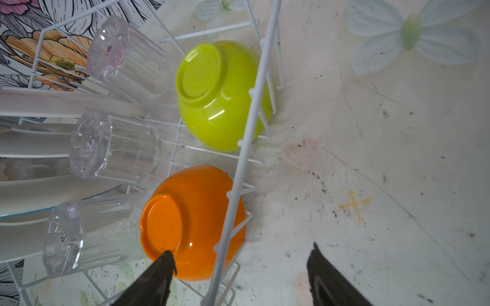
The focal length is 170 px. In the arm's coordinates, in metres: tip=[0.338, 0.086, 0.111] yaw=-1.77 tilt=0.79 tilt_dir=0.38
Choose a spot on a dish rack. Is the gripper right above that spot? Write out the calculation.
Dish rack: at (227, 236)
Where the gripper would land: (238, 260)
Offset right in the picture ≈ 0.003 m
Offset up in the picture ≈ 0.015 m
Picture right, in the arm's axes = (cos(yaw), sin(yaw)) = (cos(-1.77), sin(-1.77)) = (-0.198, -0.980)
Picture up, in the arm's axes = (-sin(yaw), cos(yaw)) = (0.980, -0.198)
Move = offset right × picture right + offset up × picture up = 0.003 × (-0.198, -0.980) + 0.015 × (0.980, -0.198) = (0.014, -0.006) m
Target = tip + move = (0.338, 0.086) + (0.014, -0.006) = (0.352, 0.080) m
Length of the move = √(0.014² + (-0.006)²) = 0.015 m
Lined up (within 0.02 m)? 0.015 < 0.02, so yes
